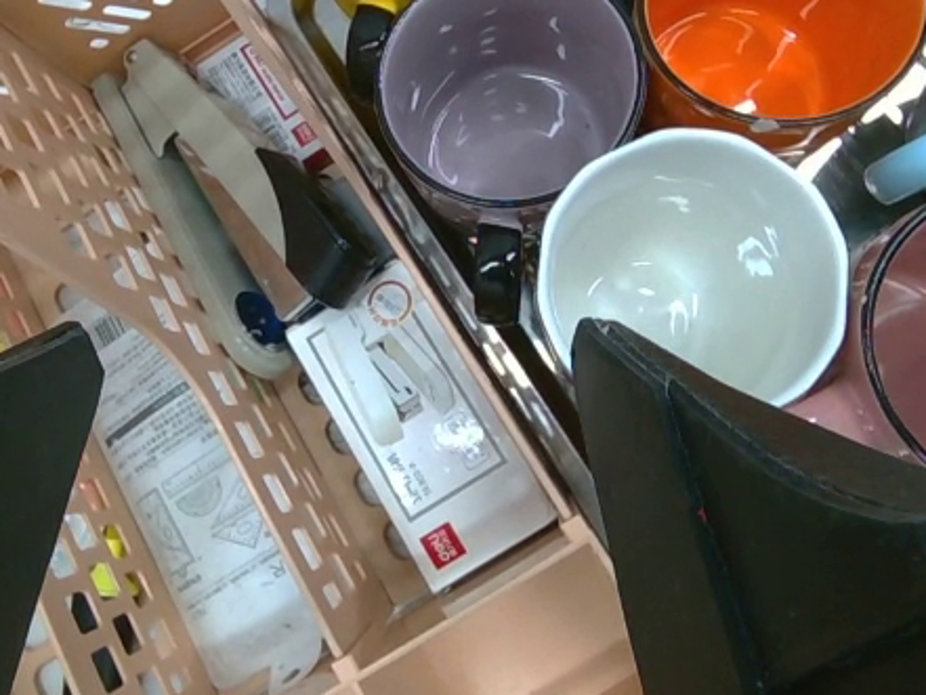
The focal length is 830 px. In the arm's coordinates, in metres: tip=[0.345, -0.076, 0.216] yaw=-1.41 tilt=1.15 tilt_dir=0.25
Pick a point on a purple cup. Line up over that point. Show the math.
Purple cup: pixel (513, 74)
Where the gripper would land: (439, 403)
Error right in the image: about 0.033 m
Error up in the image: about 0.135 m
Image right, in the arm's axes = (cos(yaw), sin(yaw)) = (cos(-1.41), sin(-1.41)) = (0.160, -0.987)
Image up, in the arm's axes = (-sin(yaw), cos(yaw)) = (0.987, 0.160)
Move = error right * image right + error up * image up = 0.033 * (0.160, -0.987) + 0.135 * (0.987, 0.160) = (0.139, -0.011) m
New position = tip + move = (0.345, -0.076) + (0.139, -0.011) = (0.484, -0.087) m
Distance to move = sqrt(0.139^2 + (-0.011)^2) = 0.139 m
Lined up to begin with (within 0.02 m)? 0.139 >= 0.02, so no
